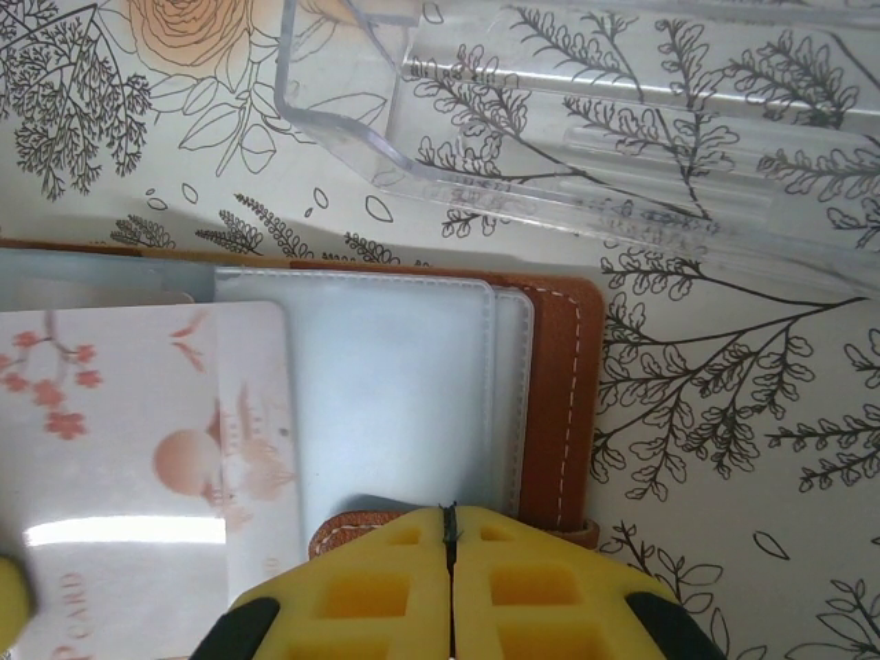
fingers to the brown card holder seen at x=569, y=310 forward along the gripper's axis	1 cm
end effector aim correction toward the brown card holder seen at x=569, y=310	Right 2 cm, up 4 cm
